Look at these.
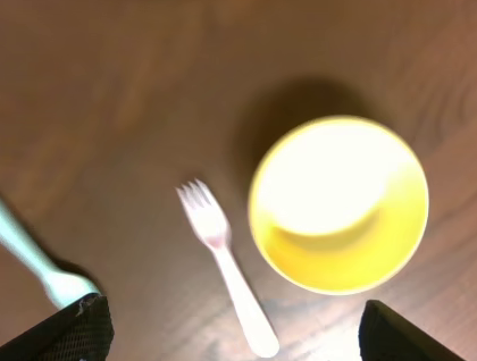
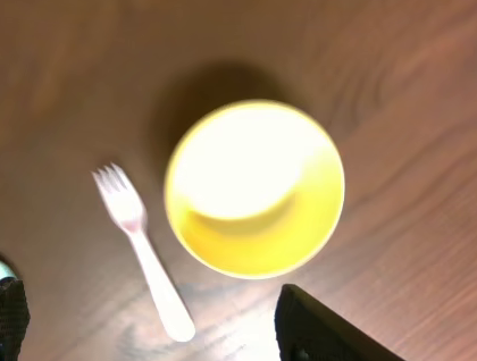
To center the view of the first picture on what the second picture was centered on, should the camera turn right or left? right
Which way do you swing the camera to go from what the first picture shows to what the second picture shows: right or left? right
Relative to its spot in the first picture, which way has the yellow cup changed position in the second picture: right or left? left
